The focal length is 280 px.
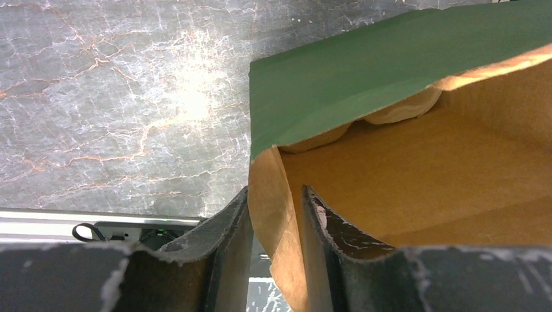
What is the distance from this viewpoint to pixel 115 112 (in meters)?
0.354

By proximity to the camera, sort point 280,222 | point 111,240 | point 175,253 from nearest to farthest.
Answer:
point 175,253, point 280,222, point 111,240

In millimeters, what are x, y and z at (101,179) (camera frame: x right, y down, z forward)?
(-251, 32, 392)

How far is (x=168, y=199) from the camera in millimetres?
415

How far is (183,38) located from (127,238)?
0.304 meters

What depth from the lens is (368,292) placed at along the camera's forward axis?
48 mm

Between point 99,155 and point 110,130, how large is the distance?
0.041 meters

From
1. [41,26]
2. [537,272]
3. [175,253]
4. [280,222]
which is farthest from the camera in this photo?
[41,26]

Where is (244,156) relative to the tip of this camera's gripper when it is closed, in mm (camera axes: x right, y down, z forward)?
(-49, -19, 247)

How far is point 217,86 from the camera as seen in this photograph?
35.2cm

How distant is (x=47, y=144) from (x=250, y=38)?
0.299 metres

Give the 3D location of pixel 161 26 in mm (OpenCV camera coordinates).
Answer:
(-135, -149, 318)

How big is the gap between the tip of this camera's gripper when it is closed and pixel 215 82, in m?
0.243

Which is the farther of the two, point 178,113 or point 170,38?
point 178,113

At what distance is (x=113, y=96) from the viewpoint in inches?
13.62

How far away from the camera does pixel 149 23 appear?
316mm

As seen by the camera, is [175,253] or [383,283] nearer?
[383,283]

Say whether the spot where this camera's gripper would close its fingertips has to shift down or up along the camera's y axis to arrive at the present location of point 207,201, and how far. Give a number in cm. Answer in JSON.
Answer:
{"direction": "down", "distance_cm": 4.9}

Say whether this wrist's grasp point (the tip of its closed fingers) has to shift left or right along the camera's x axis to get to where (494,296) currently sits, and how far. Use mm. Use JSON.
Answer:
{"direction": "right", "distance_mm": 25}

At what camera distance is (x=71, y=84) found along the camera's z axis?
0.336m

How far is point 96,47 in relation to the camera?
0.321 meters

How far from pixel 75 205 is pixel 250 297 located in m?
0.327

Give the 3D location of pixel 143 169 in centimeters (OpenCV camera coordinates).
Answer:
(-19.1, 1.8, 39.1)

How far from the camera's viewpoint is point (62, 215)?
411 mm

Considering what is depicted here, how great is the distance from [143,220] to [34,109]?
19.9 centimetres

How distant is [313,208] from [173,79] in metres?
0.298

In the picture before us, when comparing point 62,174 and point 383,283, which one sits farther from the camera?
point 62,174
